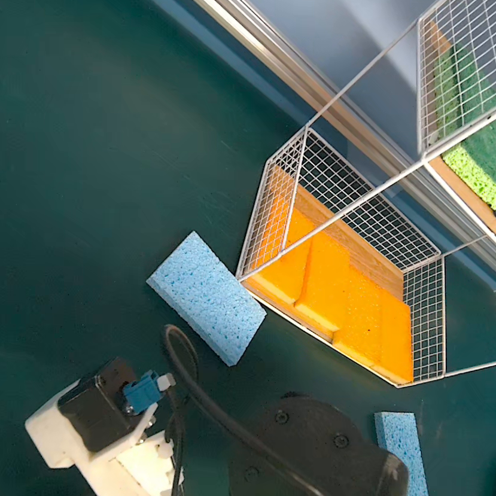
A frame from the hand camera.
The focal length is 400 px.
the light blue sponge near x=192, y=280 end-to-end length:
11.5 cm
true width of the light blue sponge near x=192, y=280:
7.0 cm
